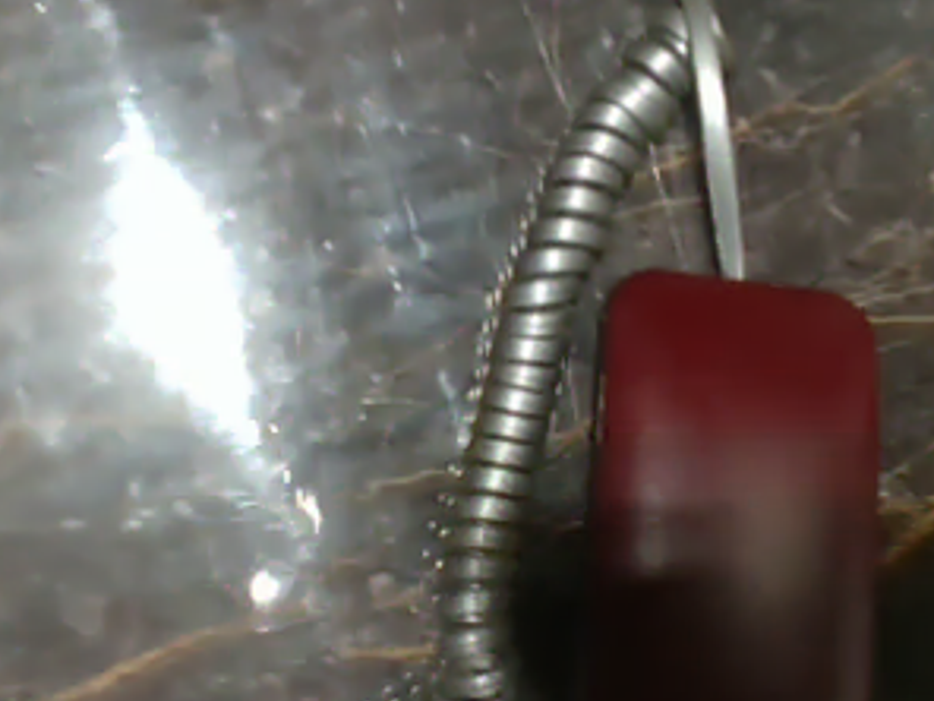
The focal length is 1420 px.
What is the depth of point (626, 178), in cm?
25.9
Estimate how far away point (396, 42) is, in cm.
26.1
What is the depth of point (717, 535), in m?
0.23
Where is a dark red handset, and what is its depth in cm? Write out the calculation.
Pixel: (733, 478)
Edge pixels: (595, 582), (872, 600)
Size in the image = √((872 − 595)² + (600 − 582)²) = 278 px
Physical size ≈ 4.7 cm
Distance = focal length × physical size ÷ size in the image = 1420 × 4.7 ÷ 278 = 24.0 cm
